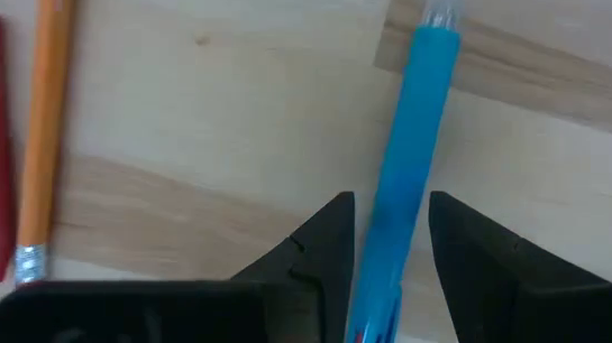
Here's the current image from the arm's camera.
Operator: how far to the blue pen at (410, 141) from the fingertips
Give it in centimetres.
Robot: 2.0 centimetres
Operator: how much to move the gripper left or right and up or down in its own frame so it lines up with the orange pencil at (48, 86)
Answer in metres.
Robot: left by 0.102 metres and up by 0.034 metres
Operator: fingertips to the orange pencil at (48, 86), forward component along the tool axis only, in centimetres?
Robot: 1.0 centimetres
